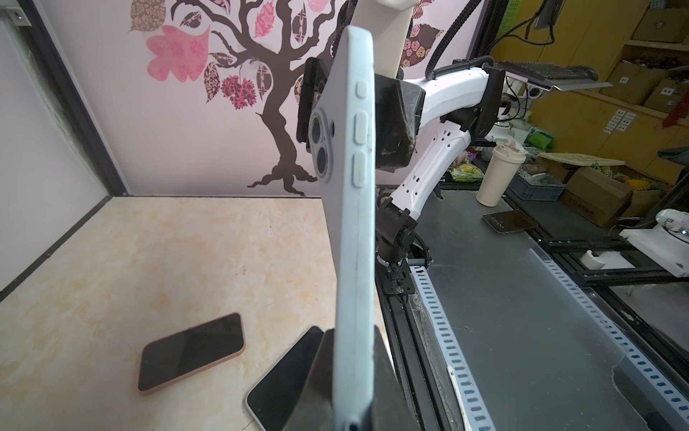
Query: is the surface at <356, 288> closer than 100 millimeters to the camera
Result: yes
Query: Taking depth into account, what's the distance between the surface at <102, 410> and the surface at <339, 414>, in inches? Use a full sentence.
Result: The straight-line distance between the surface at <102, 410> and the surface at <339, 414> is 19.6 inches.
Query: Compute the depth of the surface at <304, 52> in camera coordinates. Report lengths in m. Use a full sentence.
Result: The range from the camera to the surface at <304, 52> is 0.612 meters.
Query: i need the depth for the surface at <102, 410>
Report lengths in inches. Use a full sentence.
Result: The camera is separated from the surface at <102, 410> by 13.3 inches.
